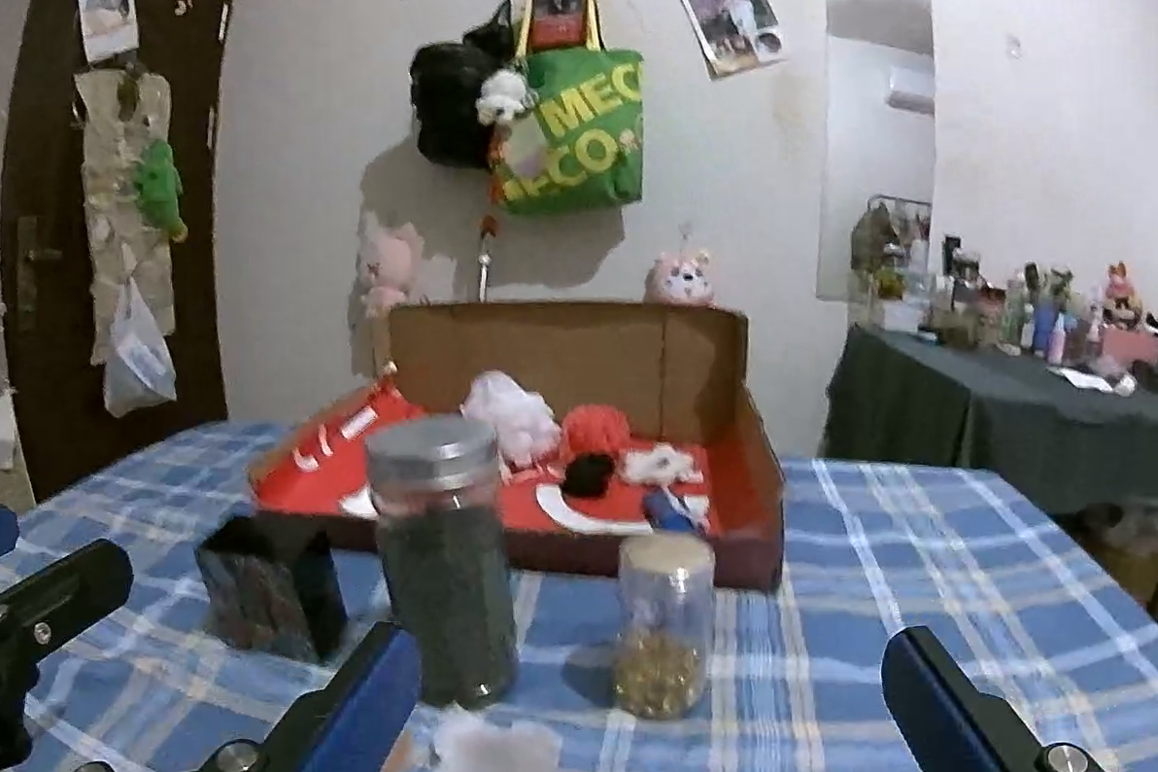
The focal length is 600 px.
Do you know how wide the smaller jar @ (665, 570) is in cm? ~4.0 centimeters
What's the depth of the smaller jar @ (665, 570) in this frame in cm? ~23.8 centimeters
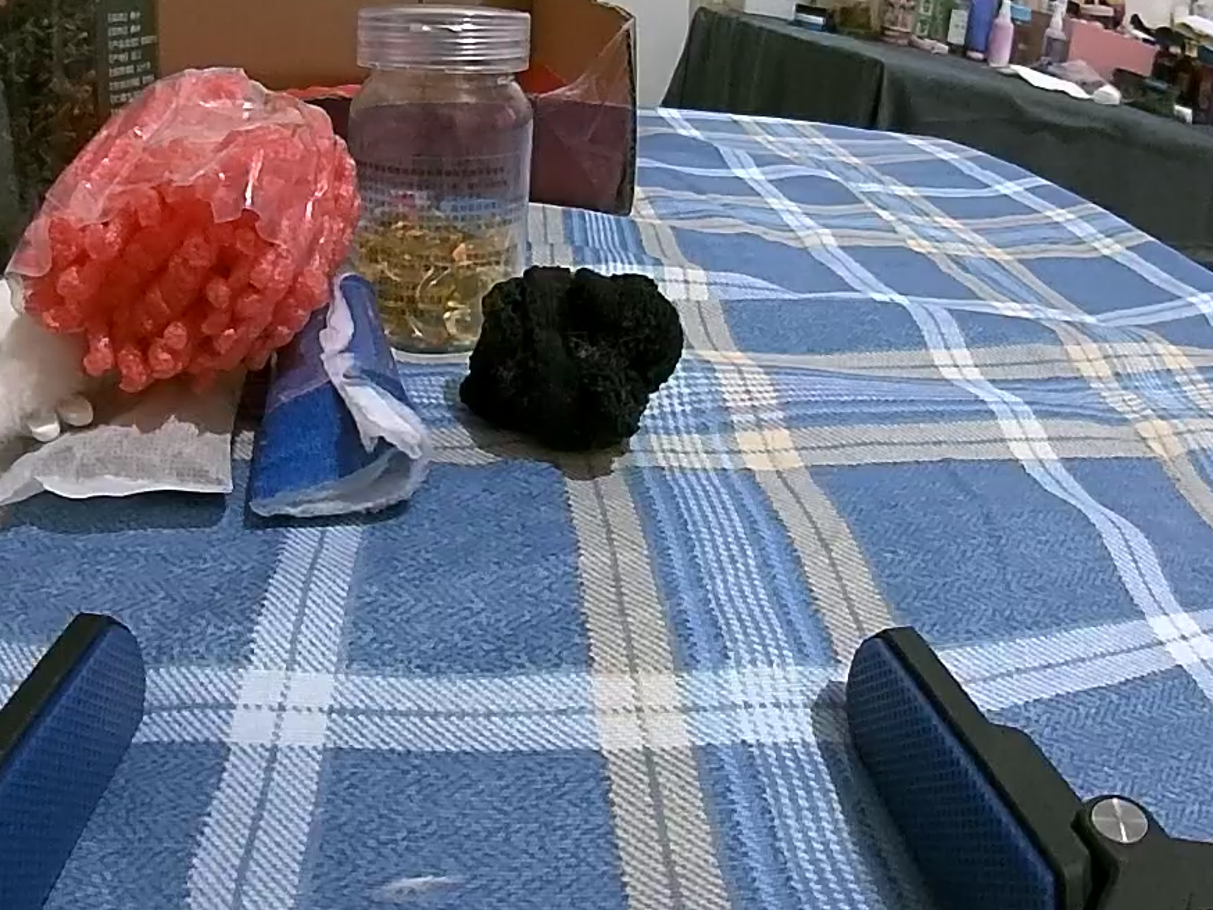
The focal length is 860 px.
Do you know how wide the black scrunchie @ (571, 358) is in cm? ~3.6 centimeters
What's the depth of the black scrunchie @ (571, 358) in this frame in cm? ~15.4 centimeters
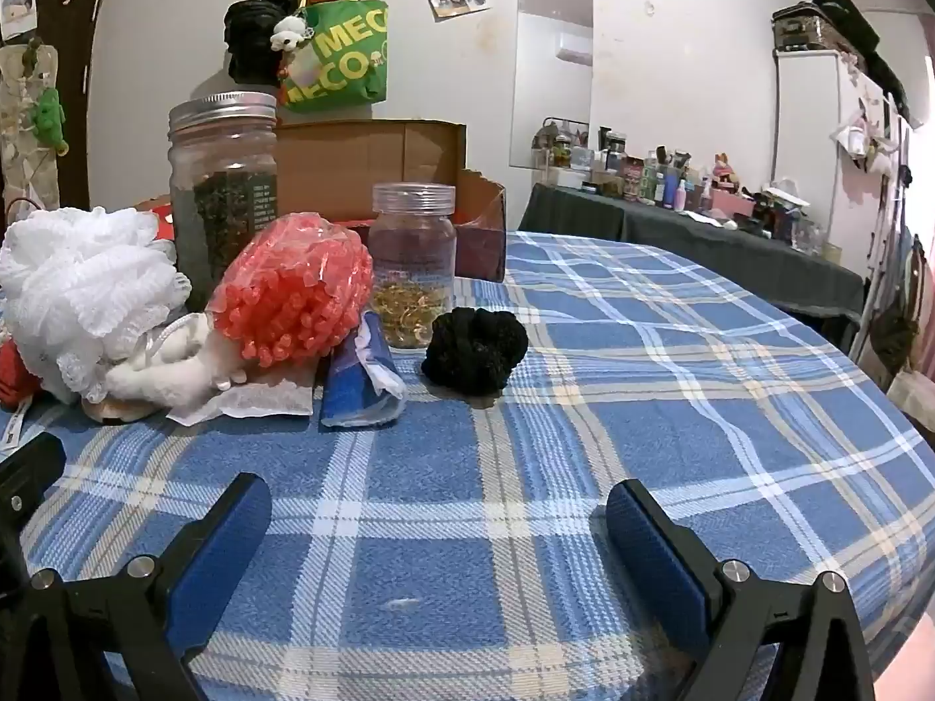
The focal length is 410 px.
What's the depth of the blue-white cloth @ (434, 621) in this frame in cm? ~7.7 centimeters
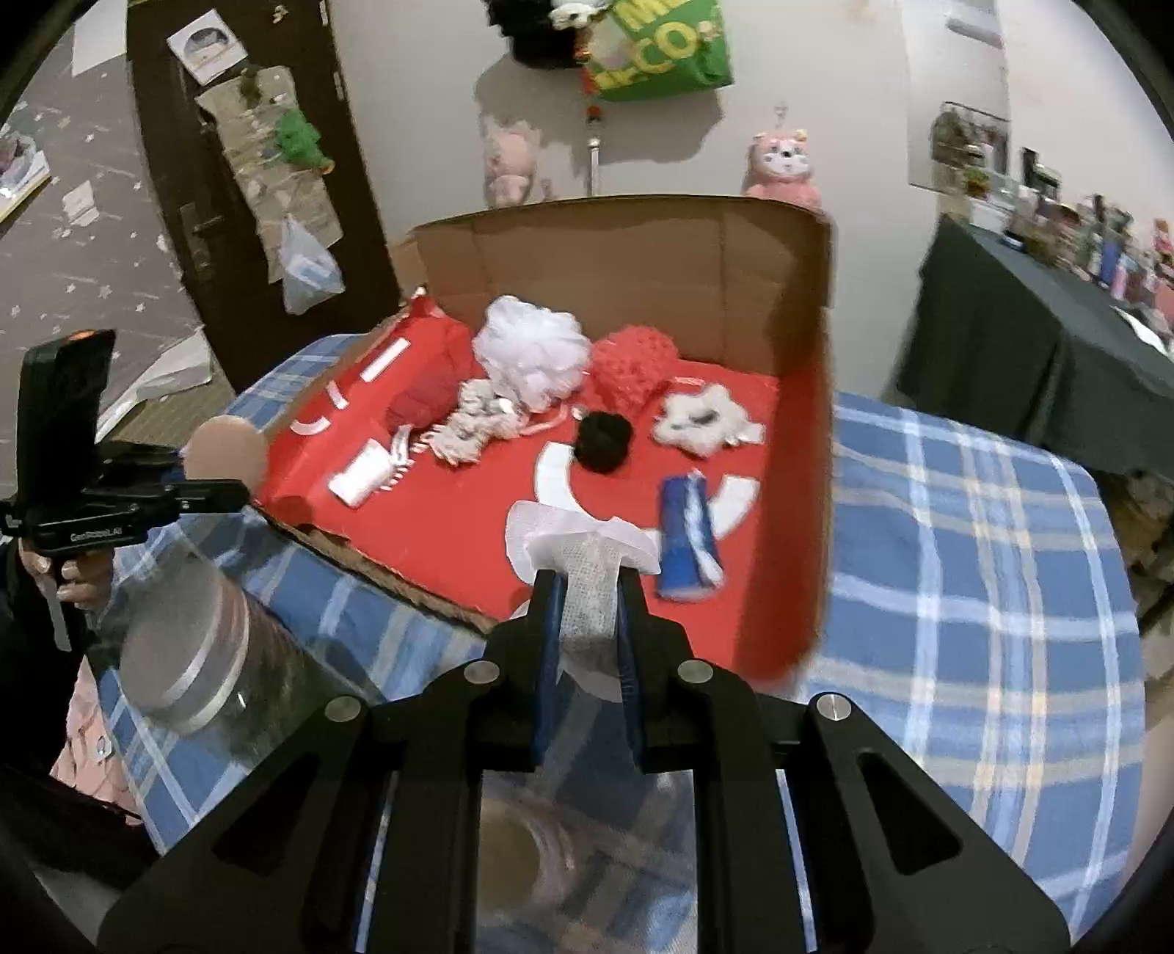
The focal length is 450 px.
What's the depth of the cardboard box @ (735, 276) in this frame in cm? ~29.1 centimeters
